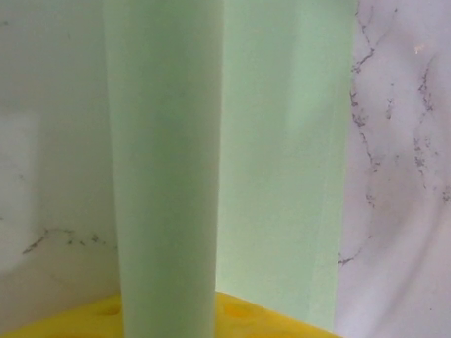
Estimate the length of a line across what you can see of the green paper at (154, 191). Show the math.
Actual size ≈ 1.4 cm
Edges: (116, 193), (217, 190)
Size in the image = √((217 - 116)² + (193 - 190)²) = 101 px
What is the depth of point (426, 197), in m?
0.145
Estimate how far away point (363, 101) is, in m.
0.113
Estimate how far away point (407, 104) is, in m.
0.124
